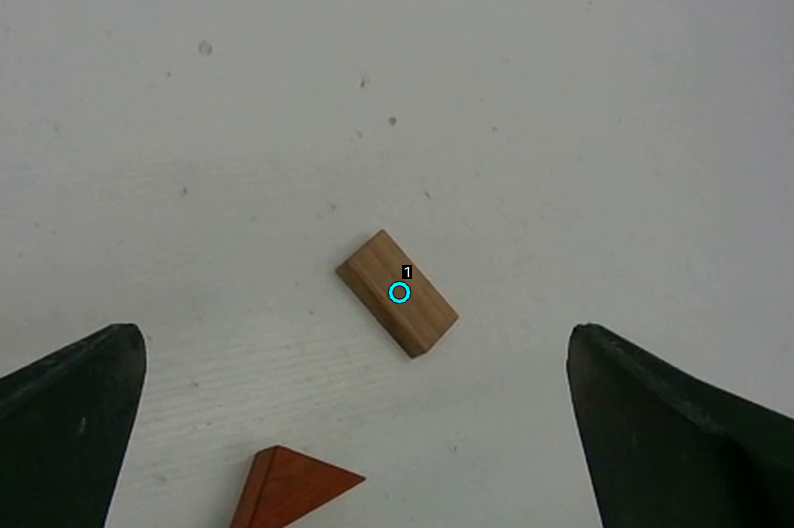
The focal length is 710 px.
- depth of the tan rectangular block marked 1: 13.8 inches
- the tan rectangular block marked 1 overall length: 2.4 inches
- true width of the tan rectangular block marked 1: 1.3 inches
